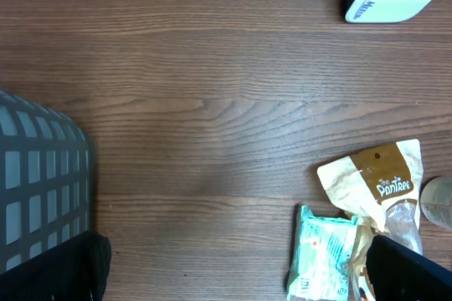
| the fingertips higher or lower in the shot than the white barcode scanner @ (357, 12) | Lower |
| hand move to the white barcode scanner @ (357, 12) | Right 5.7 inches, then up 3.1 inches, then forward 11.4 inches |
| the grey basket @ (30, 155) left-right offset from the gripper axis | Left 5.9 inches |
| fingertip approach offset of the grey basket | 4.1 inches |
